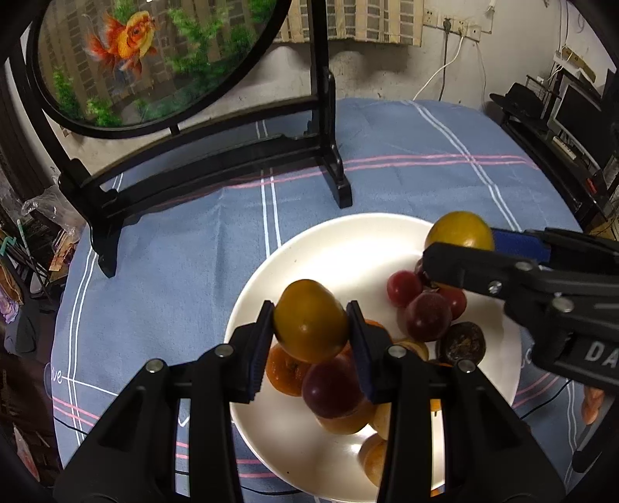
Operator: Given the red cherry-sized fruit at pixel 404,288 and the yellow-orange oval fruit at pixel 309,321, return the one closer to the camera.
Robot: The yellow-orange oval fruit.
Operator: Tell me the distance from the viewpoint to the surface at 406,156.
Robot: About 30.3 centimetres.
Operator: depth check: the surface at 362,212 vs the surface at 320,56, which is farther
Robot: The surface at 362,212.
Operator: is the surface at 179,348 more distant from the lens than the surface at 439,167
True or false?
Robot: False.
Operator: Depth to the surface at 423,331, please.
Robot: About 15.2 centimetres.
